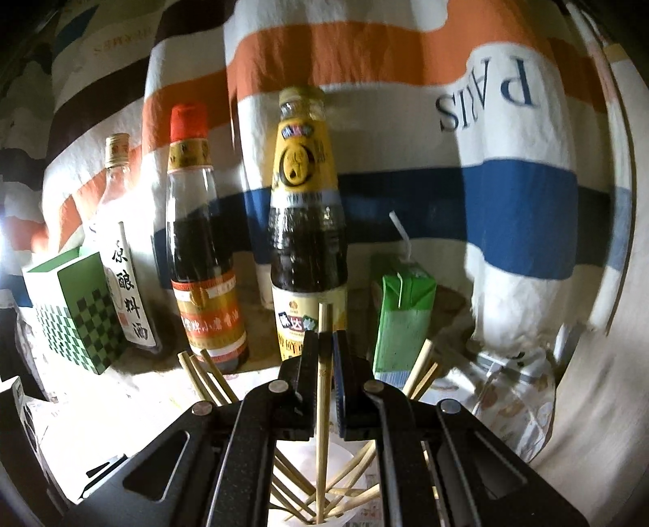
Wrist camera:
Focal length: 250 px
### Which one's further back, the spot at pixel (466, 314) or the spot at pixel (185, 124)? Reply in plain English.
Of the two, the spot at pixel (466, 314) and the spot at pixel (185, 124), the farther is the spot at pixel (466, 314).

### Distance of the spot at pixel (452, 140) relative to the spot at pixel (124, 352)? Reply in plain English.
As the crow flies, the spot at pixel (124, 352) to the spot at pixel (452, 140) is 43.2 centimeters.

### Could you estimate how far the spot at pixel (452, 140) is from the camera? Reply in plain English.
From the lens, the spot at pixel (452, 140) is about 17.3 centimeters away.

